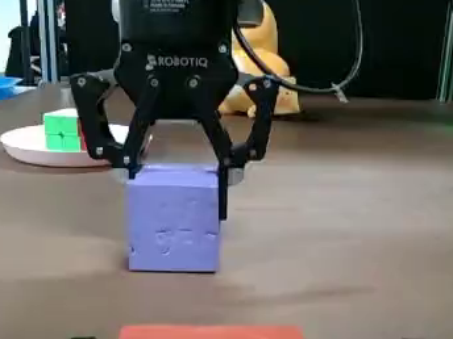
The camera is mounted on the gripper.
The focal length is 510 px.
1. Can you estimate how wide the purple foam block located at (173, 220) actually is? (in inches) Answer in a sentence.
The real width of the purple foam block located at (173, 220) is roughly 2.5 inches.
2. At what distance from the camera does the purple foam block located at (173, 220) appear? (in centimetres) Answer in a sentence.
In camera coordinates, the purple foam block located at (173, 220) has a depth of 33.4 centimetres.
